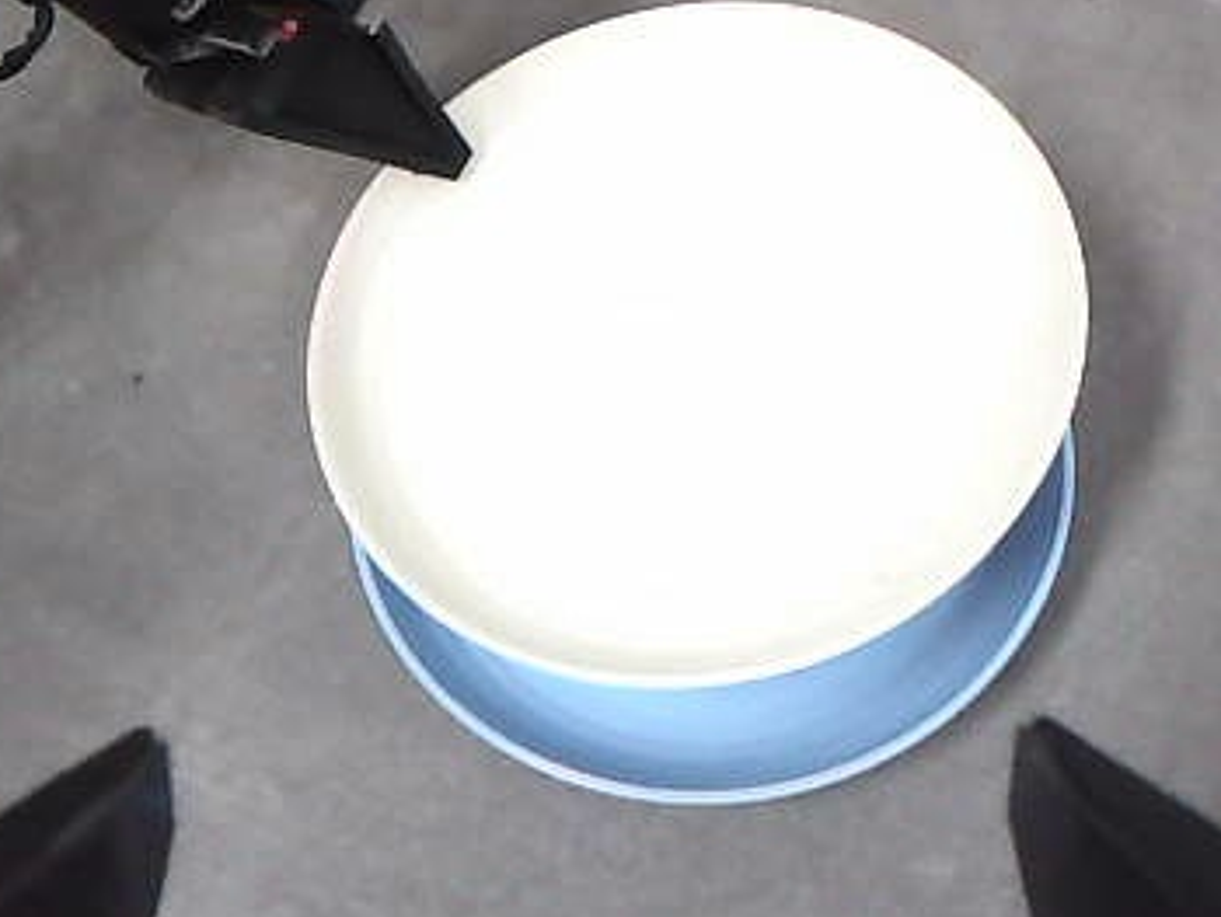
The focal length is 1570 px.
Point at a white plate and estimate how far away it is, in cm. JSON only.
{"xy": [702, 339], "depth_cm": 43.5}
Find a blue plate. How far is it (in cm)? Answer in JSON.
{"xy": [842, 699], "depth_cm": 40.9}
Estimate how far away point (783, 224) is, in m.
0.437
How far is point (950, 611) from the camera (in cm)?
41.7
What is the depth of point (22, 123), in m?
0.559
